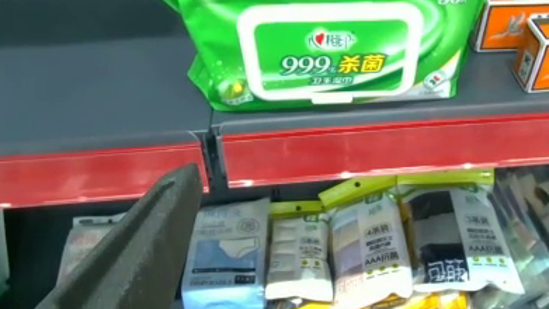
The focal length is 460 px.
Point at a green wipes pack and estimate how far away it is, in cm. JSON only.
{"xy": [327, 20], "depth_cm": 27.8}
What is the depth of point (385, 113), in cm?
33.7
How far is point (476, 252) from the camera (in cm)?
65.3
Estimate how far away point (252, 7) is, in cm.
27.4
